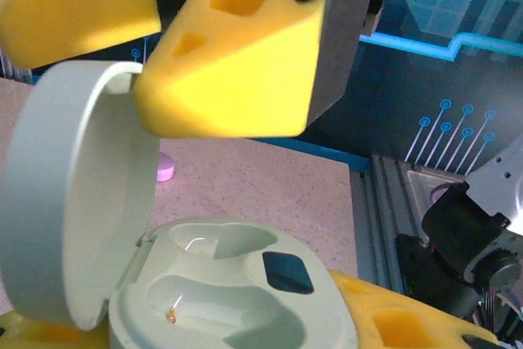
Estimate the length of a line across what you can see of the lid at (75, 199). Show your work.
Actual size ≈ 3.7 cm
Endpoints: (51, 321), (103, 62)
Size in the image = √((103 - 51)² + (321 - 62)²) = 264 px
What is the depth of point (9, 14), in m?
0.085
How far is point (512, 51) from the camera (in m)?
0.570
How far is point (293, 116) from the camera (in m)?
0.085
